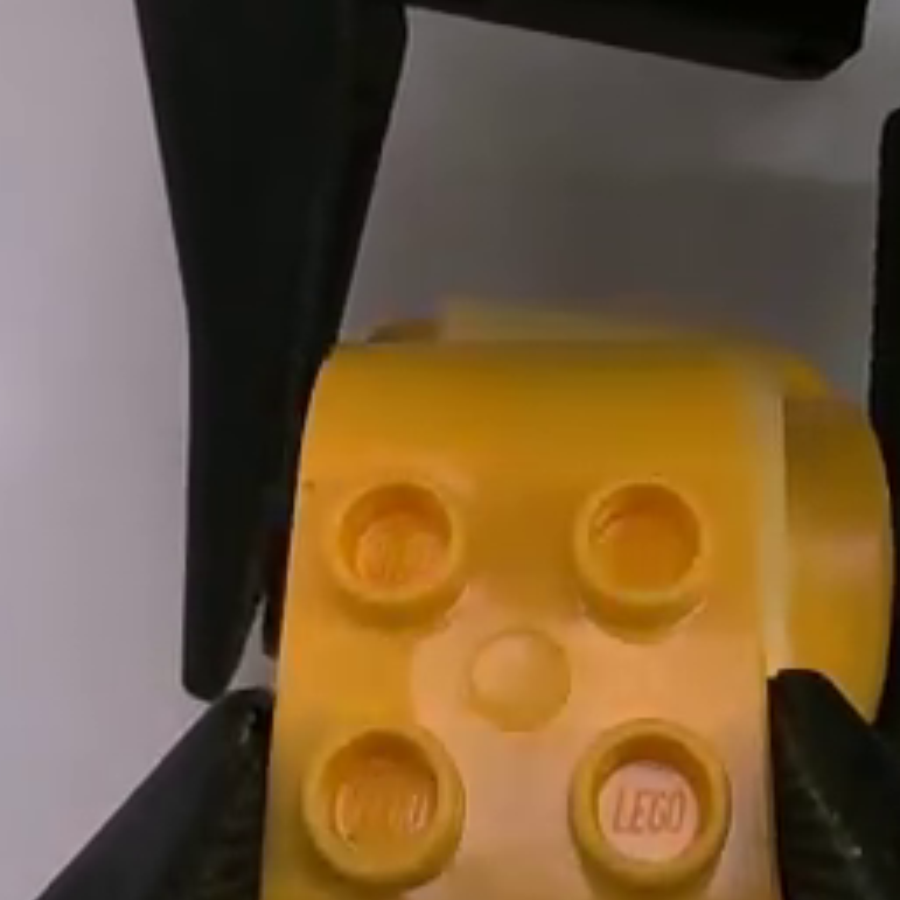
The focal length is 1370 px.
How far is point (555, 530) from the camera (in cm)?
9.1
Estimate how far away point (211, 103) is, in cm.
10.6
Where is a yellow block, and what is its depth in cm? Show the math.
Location: (572, 544)
Edge pixels: (279, 696), (764, 741)
Apparent span = sqrt((764 - 279)^2 + (741 - 696)^2) = 487 px
Real span ≈ 3.0 cm
Depth = focal length * real span / apparent span = 1370 * 3.0 / 487 = 8.4 cm
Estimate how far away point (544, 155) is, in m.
0.18
